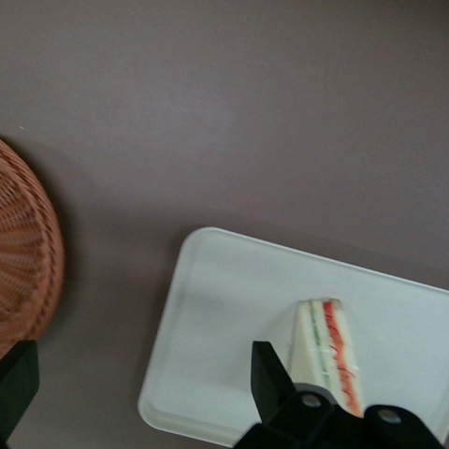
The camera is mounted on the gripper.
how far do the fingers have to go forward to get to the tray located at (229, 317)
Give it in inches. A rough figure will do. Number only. 10
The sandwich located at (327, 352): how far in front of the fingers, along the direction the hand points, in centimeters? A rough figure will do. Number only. 21
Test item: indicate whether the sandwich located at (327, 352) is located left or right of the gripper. right
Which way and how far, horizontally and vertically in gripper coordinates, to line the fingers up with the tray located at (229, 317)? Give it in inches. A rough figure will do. right by 3, down by 4
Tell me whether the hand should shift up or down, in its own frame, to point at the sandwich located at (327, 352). down
